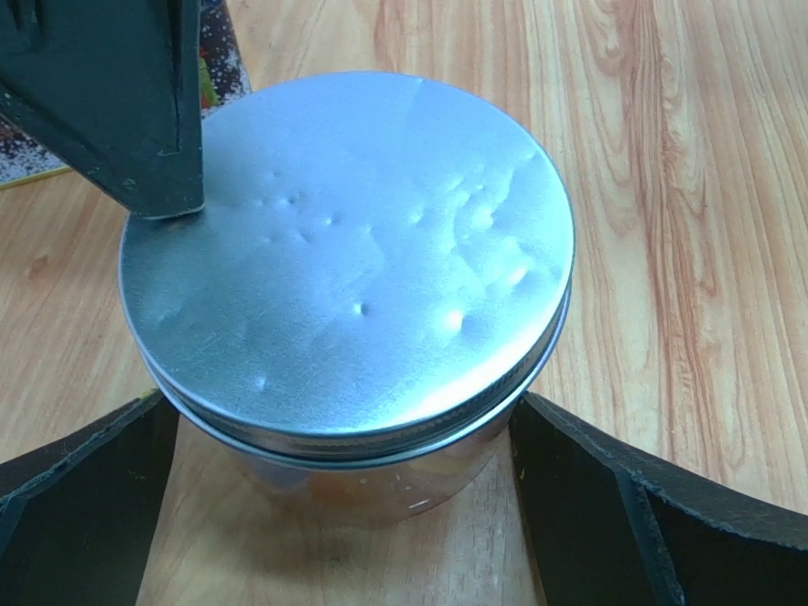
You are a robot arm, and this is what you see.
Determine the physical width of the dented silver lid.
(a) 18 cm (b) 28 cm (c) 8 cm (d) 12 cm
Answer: (c) 8 cm
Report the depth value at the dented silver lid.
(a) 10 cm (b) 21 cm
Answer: (a) 10 cm
